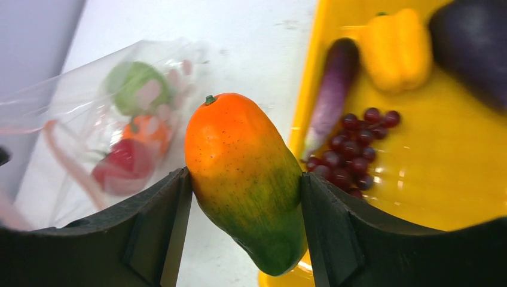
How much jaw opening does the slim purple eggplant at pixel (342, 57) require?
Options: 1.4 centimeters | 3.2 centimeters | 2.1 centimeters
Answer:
3.2 centimeters
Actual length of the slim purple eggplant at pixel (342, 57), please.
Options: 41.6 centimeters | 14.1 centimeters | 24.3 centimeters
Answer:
14.1 centimeters
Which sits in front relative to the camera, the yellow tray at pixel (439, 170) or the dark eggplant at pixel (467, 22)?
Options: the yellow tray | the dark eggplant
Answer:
the dark eggplant
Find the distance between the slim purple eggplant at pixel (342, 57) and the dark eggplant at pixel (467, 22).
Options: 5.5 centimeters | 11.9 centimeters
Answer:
11.9 centimeters
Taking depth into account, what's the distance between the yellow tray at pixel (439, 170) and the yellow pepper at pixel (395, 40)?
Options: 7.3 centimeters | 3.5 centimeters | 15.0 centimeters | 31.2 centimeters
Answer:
15.0 centimeters
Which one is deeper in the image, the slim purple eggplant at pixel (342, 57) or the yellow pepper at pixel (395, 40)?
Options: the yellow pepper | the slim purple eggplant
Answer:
the slim purple eggplant
